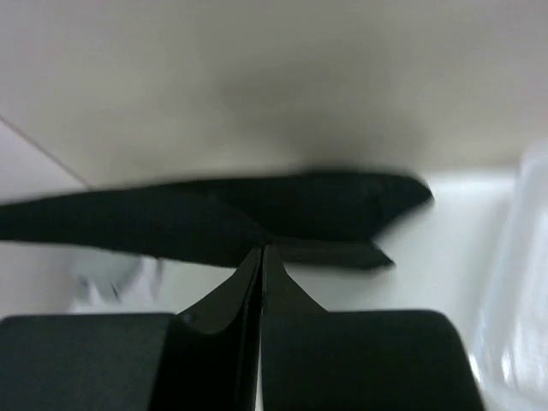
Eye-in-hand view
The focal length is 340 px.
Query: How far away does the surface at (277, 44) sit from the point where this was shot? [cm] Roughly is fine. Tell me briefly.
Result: Maybe 46cm.
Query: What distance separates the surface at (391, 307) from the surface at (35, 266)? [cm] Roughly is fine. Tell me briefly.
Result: roughly 79cm
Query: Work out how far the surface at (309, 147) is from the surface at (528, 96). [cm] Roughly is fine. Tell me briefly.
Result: Close to 34cm.
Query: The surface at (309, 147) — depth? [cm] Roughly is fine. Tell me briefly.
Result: Approximately 63cm.
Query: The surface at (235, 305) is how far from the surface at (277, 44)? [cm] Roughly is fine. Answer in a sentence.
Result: I'd say 45cm.
